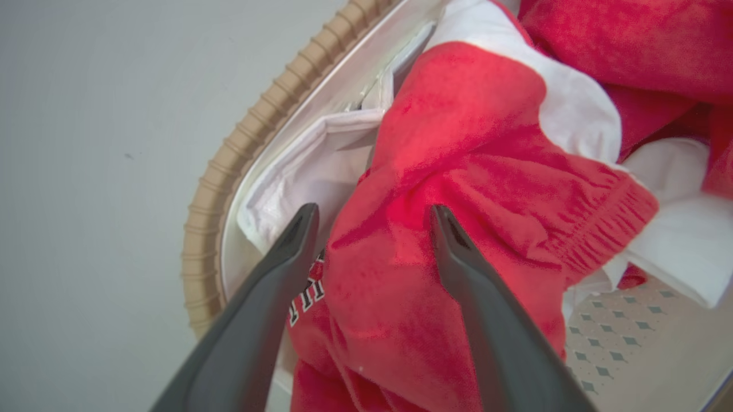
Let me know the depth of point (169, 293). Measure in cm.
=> The camera is 26.6 centimeters from point (169, 293).
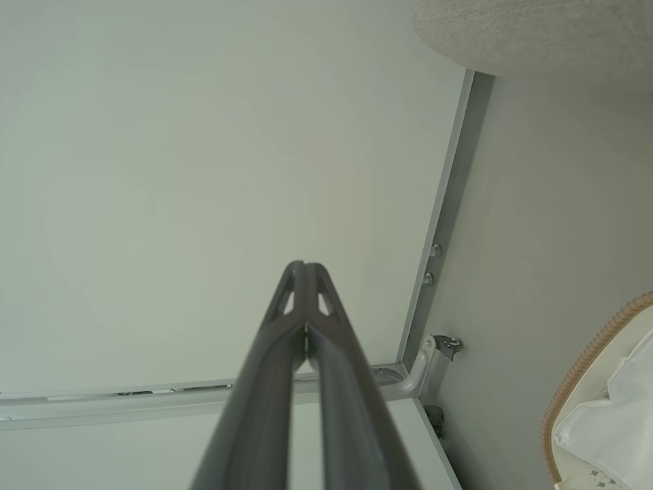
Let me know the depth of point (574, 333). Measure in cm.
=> The camera is 58.4 centimeters from point (574, 333).
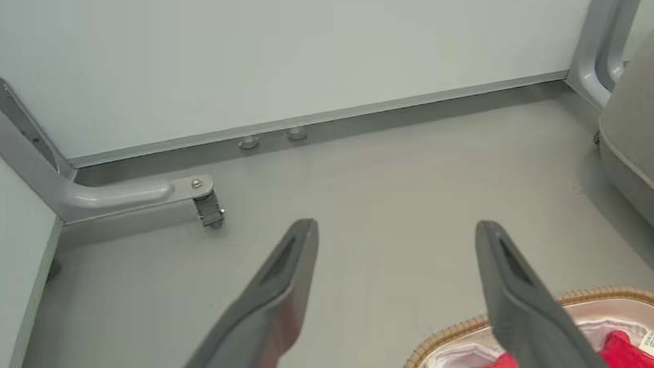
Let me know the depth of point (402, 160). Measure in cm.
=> The camera is 80.0 centimeters from point (402, 160).
